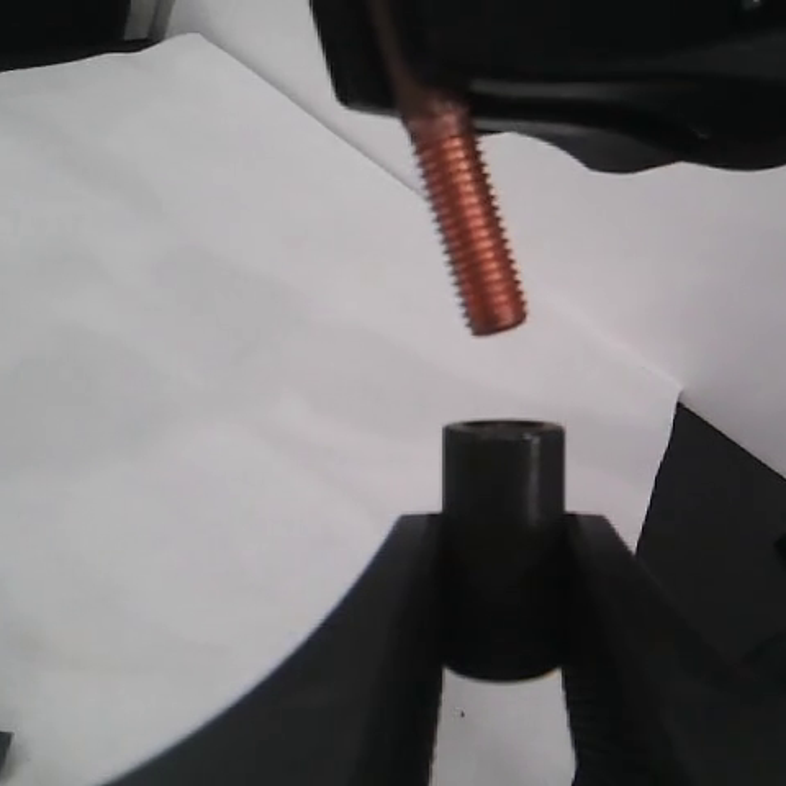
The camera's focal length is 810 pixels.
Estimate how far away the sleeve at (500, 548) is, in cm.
10.7
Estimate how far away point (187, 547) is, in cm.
40.6
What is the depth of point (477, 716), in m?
0.42
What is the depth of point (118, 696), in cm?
34.5
